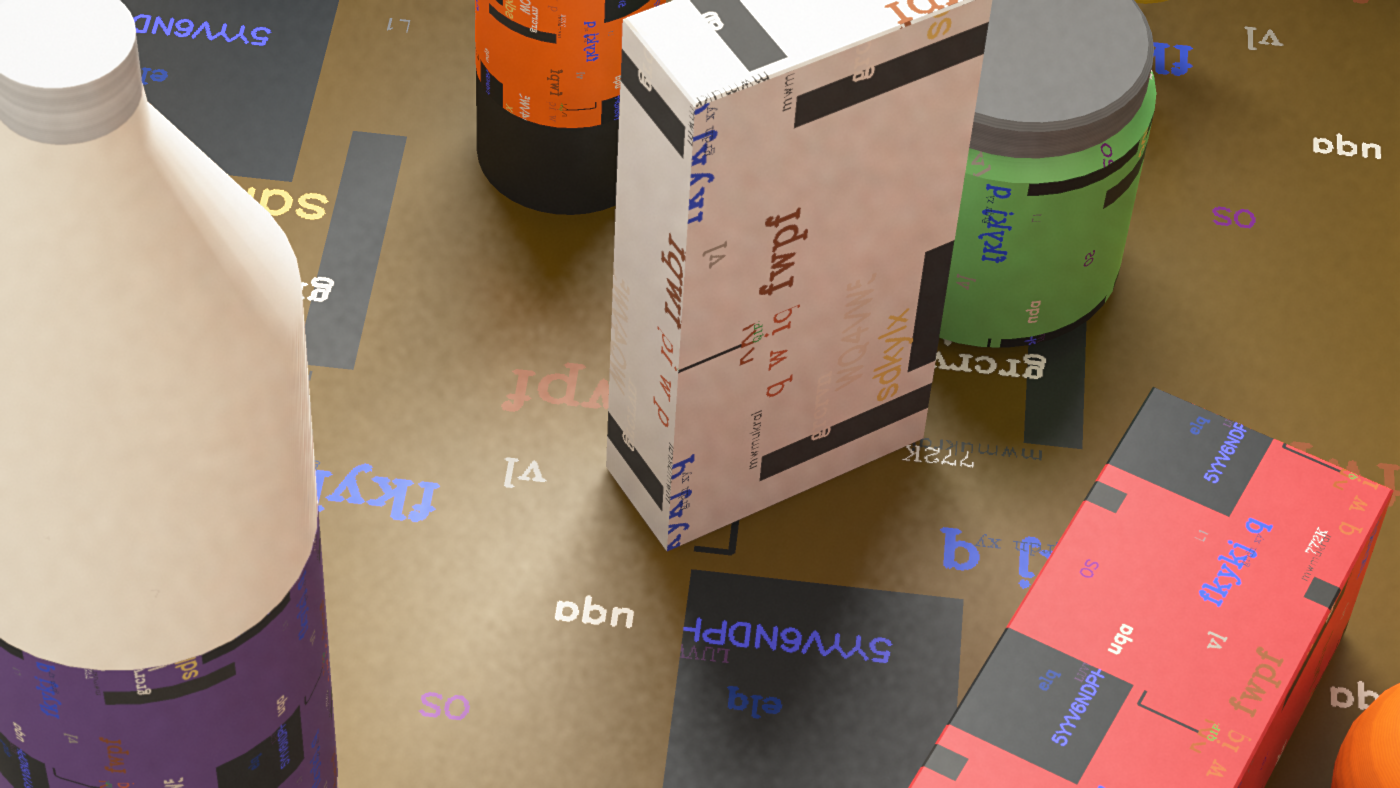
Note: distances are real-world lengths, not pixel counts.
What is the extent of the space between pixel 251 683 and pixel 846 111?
0.223 metres

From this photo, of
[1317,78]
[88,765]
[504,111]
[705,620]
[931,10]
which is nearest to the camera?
[88,765]

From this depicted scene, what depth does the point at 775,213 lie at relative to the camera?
33.55 inches

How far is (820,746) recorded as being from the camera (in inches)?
35.50

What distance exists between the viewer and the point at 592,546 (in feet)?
3.097

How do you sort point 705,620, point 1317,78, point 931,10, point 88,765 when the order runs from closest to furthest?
1. point 88,765
2. point 931,10
3. point 705,620
4. point 1317,78

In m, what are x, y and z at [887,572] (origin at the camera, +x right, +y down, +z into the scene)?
(0.056, 0.053, 0.943)

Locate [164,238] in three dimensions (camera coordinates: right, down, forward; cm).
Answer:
(-11.0, -3.2, 65.2)

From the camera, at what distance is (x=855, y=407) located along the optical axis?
942 millimetres

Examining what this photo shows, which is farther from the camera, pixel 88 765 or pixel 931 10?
pixel 931 10

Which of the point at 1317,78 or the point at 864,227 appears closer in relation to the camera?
the point at 864,227

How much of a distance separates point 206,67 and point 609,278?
6.47 inches

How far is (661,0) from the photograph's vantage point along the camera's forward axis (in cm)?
98.6

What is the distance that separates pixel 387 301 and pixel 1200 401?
25.8 cm

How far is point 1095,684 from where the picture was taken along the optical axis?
2.743ft

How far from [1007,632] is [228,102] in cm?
35.7

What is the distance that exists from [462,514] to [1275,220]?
0.292 metres

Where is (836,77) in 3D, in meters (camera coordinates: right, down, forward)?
(0.035, -0.082, 0.824)

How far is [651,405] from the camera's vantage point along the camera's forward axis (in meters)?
0.909

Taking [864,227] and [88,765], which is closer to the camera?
[88,765]

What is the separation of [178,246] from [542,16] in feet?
1.073

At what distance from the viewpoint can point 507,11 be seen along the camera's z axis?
97.1cm

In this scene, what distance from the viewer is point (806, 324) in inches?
35.34
